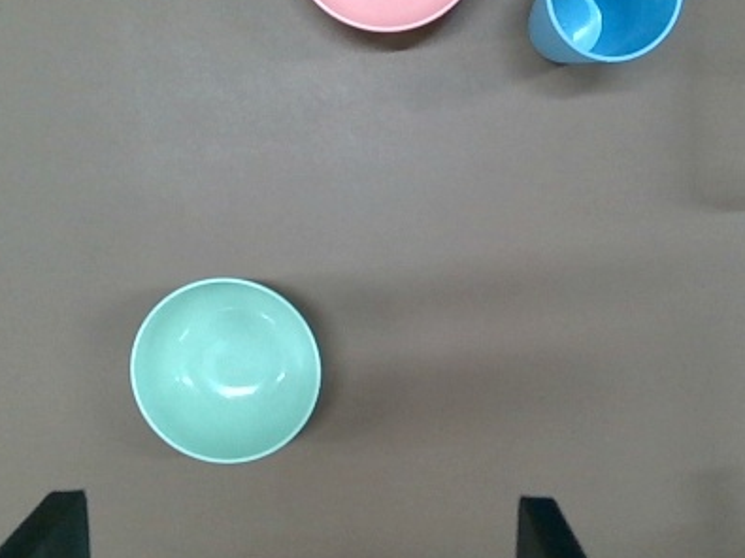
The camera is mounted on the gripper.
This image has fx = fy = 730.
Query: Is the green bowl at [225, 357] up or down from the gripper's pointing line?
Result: Move the gripper down.
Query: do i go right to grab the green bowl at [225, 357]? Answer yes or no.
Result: no
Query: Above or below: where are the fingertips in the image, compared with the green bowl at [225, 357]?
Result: The fingertips appear below the green bowl at [225, 357] in the image.
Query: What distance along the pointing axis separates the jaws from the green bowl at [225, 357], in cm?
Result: That'd be 38.8 cm.
